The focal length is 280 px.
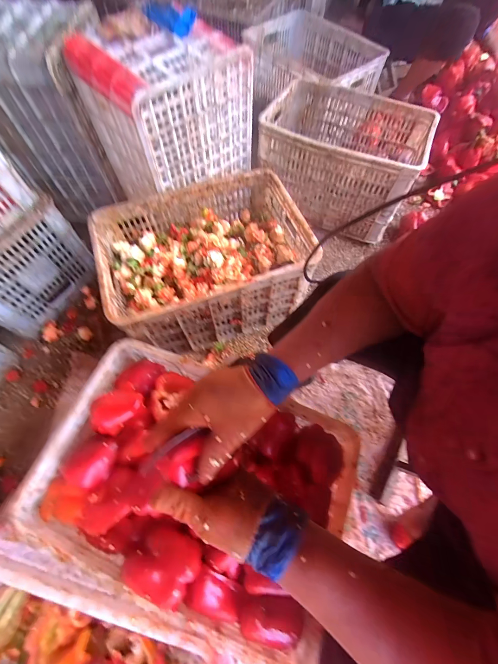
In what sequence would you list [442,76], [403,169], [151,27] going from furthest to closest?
[442,76]
[403,169]
[151,27]

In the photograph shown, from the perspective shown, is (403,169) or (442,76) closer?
(403,169)

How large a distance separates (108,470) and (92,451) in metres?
0.044

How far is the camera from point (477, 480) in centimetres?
23.0

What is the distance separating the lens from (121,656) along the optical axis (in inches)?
21.24

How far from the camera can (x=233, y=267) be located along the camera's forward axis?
0.742 metres

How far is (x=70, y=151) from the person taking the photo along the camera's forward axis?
2.669 feet

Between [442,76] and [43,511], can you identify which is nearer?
[43,511]

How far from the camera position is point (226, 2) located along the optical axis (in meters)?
1.250

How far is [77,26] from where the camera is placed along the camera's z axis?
686 mm

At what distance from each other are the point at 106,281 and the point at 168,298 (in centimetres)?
14.3

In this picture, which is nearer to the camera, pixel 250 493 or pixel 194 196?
pixel 250 493

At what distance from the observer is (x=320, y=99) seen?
1.050 metres

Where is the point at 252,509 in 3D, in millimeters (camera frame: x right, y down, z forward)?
(3, 183, 287)

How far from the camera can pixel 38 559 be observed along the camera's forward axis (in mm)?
483

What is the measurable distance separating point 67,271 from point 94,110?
45.4 cm

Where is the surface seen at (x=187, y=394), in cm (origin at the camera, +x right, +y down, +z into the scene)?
(-6.8, 6.9, 30.8)

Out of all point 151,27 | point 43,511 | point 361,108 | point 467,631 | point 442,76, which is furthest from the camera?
point 442,76

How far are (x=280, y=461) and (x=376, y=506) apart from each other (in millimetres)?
388

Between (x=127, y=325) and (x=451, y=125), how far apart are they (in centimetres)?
152.9

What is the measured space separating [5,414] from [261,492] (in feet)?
2.774

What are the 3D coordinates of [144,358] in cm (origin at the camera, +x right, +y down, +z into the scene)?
(-22.9, 5.8, 61.4)

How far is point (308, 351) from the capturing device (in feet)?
1.072
